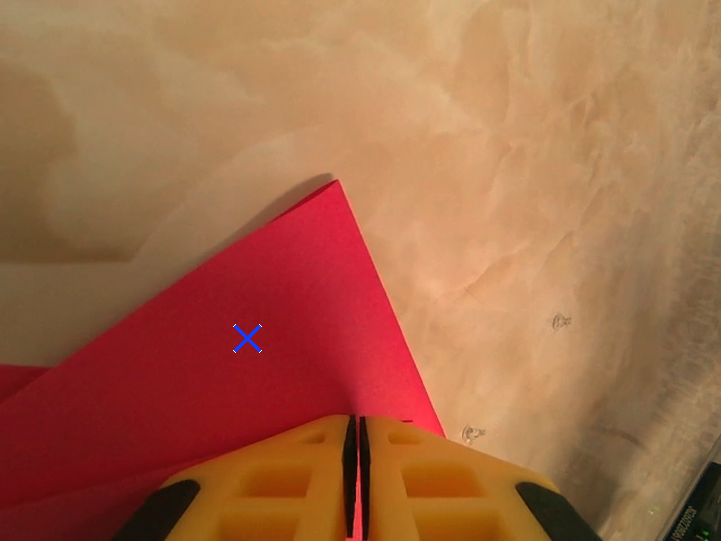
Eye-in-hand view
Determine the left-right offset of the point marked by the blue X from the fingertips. Left by 1.8 cm.
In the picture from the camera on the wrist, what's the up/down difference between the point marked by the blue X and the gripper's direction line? Up by 3.0 cm.
